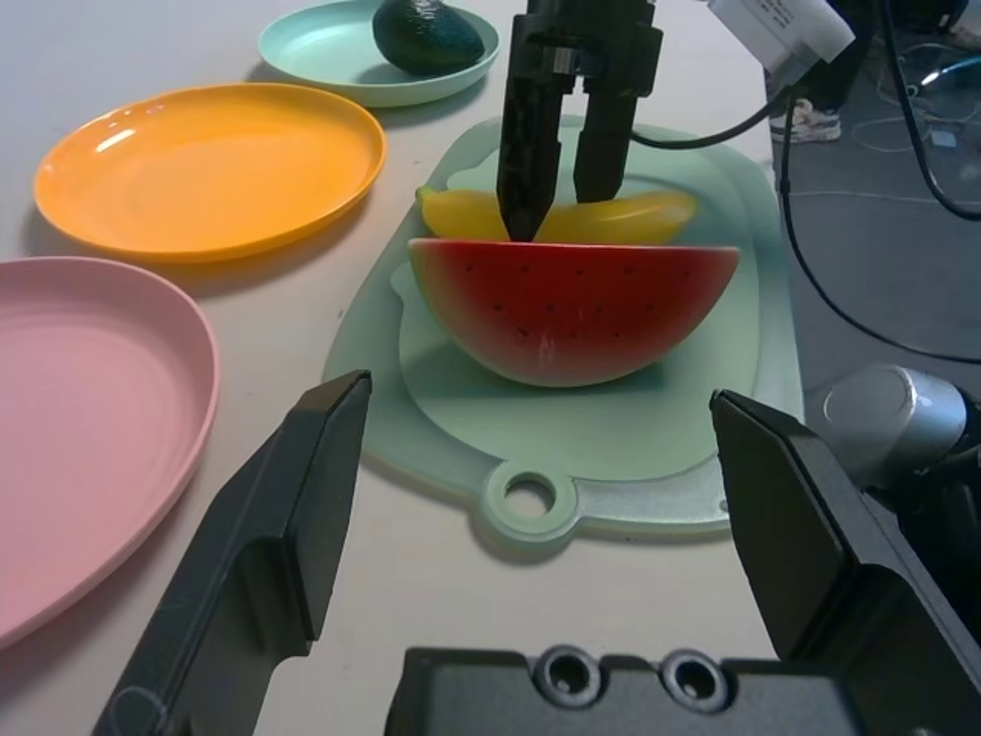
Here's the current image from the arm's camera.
[request] Could you estimate how far the watermelon wedge is from the camera?
[reply] 22.9 cm
[request] Could you estimate how far the dark avocado is from the camera?
[reply] 45.1 cm
[request] Could you estimate how far the banana is from the camera?
[reply] 31.9 cm
[request] Judging from the image, how far is the dark avocado seen at (x=423, y=37) from the watermelon wedge seen at (x=546, y=313)?
[reply] 32.7 cm
